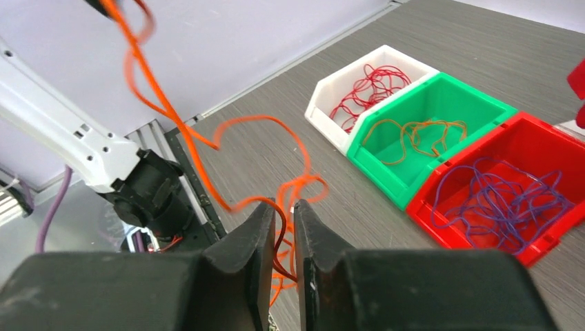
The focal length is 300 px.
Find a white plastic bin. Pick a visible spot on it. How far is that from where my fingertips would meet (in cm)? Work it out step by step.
Where the fingertips would meet: at (282, 205), depth: about 14.9 cm
White plastic bin: at (334, 86), depth: about 50.2 cm
Ahead = object depth - fingertip depth = 50.2 - 14.9 = 35.3 cm
Right of the fingertips: about 7.9 cm
Down from the fingertips: about -15.7 cm
Straight-line distance = sqrt(ahead^2 + right^2 + down^2) = sqrt(35.3^2 + 7.9^2 + (-15.7)^2) = 39.4 cm
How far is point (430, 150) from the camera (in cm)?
44.4
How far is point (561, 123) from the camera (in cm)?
42.3
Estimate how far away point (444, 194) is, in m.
0.38
